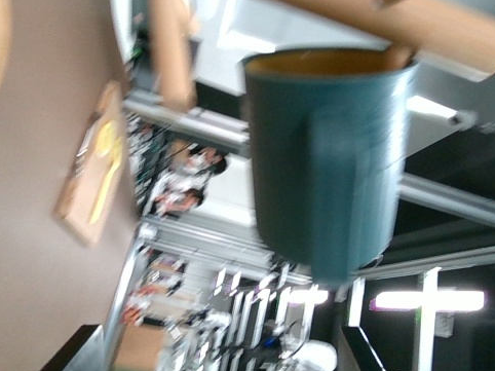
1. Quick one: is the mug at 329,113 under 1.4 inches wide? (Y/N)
N
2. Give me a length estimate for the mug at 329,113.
0.11 metres
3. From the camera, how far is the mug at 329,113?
0.16 metres
